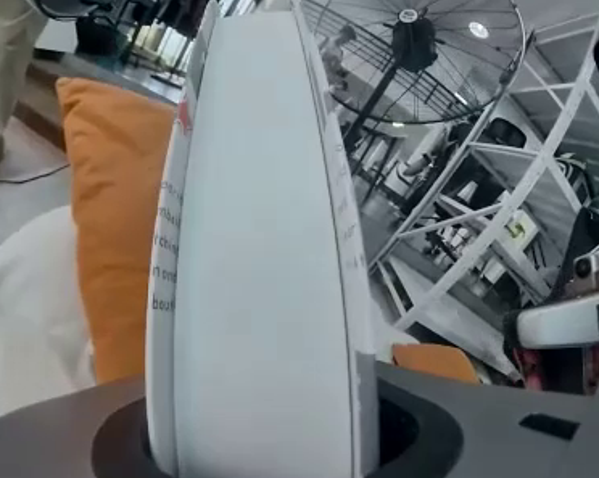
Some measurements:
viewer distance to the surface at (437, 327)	103 centimeters
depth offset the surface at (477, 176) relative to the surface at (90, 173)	137 centimeters
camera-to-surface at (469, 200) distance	161 centimeters
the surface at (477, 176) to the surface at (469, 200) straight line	18 centimeters
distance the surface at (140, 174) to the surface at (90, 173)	5 centimeters
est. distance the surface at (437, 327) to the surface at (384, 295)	36 centimeters
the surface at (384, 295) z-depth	133 centimeters
